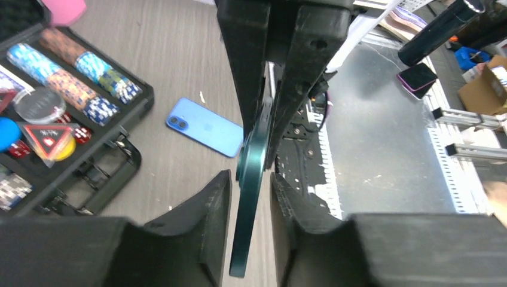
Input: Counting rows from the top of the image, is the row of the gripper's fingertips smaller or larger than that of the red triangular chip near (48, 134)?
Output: Larger.
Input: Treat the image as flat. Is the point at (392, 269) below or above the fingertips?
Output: Below.
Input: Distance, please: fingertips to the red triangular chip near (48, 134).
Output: Roughly 0.365 metres.
